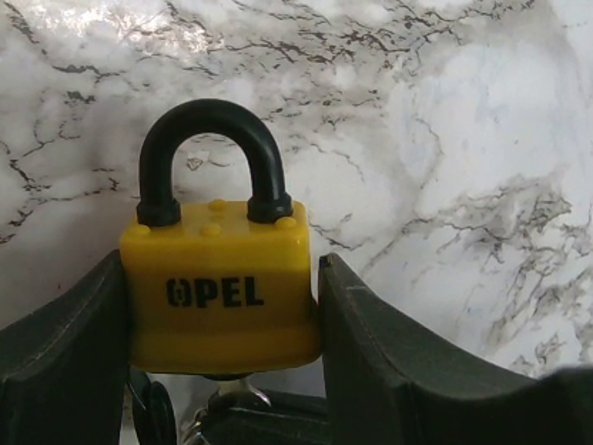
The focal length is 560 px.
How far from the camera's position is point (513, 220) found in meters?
0.275

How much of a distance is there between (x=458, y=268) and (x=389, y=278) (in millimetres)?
45

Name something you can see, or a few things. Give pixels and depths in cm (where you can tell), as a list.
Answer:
- yellow padlock (221, 293): 12.5 cm
- black-headed spare key (151, 421): 14.7 cm
- black shackle (208, 141)

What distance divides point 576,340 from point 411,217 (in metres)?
0.198

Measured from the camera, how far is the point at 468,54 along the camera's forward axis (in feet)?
0.726

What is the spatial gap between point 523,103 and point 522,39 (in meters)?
0.028

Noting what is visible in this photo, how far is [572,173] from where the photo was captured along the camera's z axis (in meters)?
0.301

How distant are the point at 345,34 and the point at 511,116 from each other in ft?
0.350

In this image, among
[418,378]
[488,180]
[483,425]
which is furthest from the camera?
[488,180]

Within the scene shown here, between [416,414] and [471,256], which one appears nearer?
[416,414]

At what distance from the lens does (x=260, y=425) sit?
0.527ft

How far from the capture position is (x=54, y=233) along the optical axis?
0.136 meters

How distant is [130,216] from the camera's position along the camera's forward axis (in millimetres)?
148

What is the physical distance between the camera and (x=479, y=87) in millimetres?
231

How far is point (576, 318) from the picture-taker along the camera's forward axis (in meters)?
0.350

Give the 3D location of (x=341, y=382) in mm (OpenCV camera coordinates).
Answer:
(8, 30, 106)

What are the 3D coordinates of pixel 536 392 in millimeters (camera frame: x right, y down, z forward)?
(17, 12, 42)

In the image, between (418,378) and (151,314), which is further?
(151,314)
